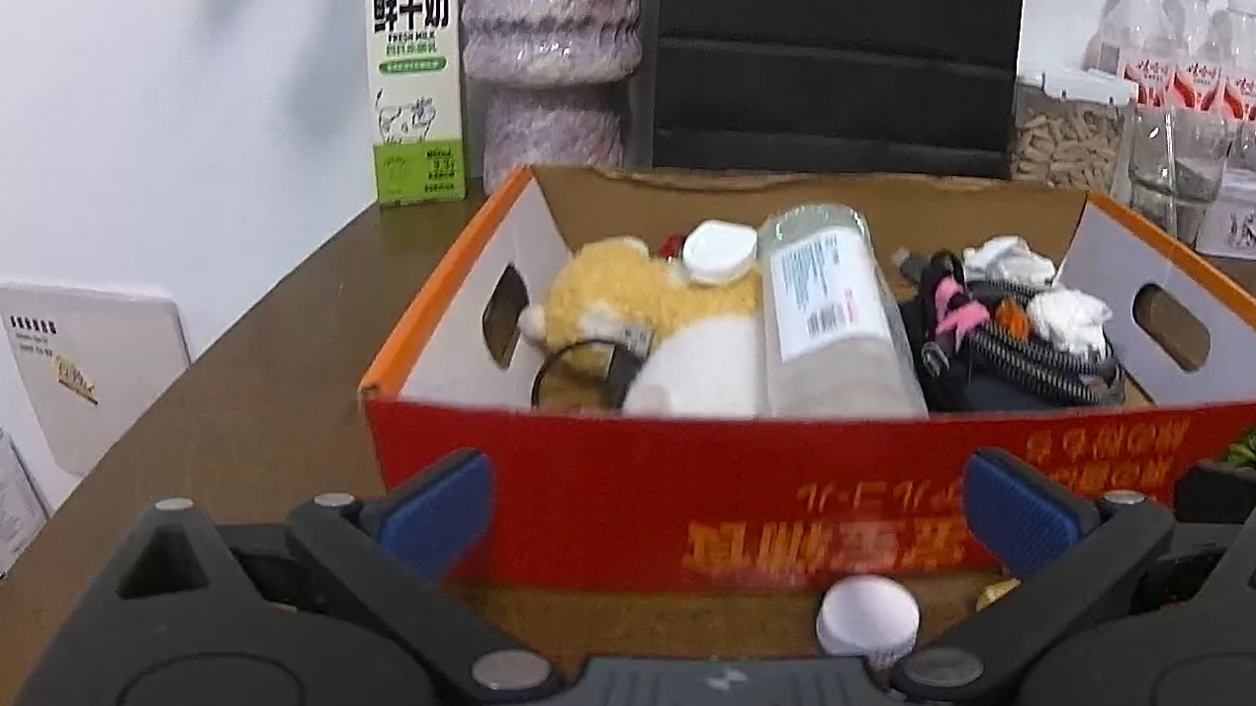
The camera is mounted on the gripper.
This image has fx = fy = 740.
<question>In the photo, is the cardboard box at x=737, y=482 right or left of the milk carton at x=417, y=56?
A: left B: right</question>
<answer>B</answer>
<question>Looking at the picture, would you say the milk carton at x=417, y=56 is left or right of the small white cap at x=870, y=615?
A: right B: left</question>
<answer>B</answer>
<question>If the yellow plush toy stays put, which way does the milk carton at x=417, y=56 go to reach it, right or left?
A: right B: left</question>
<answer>A</answer>
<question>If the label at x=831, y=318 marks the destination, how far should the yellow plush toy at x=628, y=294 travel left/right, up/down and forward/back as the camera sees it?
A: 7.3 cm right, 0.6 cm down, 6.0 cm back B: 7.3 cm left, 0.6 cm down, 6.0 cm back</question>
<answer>A</answer>
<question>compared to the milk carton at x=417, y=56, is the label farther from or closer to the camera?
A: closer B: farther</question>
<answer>A</answer>
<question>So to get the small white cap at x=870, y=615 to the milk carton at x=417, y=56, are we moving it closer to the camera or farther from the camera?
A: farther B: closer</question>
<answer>A</answer>
